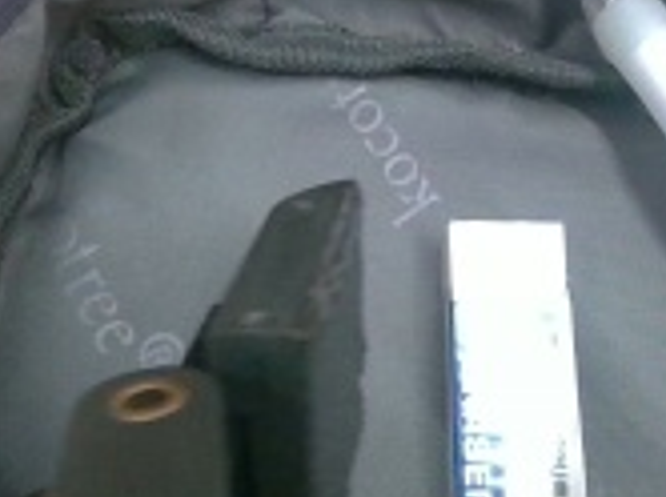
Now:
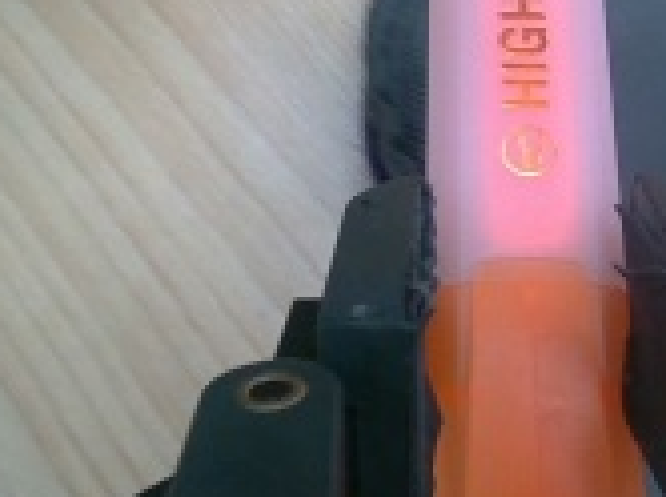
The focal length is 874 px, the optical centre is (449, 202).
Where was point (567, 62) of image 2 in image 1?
out of view
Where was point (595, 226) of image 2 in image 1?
moved
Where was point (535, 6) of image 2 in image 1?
out of view
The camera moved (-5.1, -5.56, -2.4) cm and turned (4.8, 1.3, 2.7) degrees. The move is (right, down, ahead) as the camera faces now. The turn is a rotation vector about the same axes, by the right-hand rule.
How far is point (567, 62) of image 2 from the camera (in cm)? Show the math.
Same point in image 1: out of view, so can't triangulate
Depth by eye: about 9.7 cm
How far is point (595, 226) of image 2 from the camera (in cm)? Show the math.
Same point in image 1: it moved, so can't triangulate
Depth by eye: about 9.0 cm
